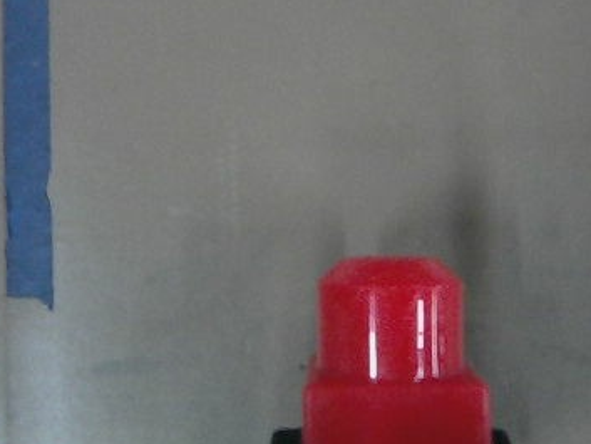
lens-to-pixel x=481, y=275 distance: 172 mm
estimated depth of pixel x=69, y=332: 175 mm
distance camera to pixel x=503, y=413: 173 mm
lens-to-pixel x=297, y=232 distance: 173 mm
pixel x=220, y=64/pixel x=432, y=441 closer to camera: Pixel x=432, y=441
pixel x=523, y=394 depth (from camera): 173 mm
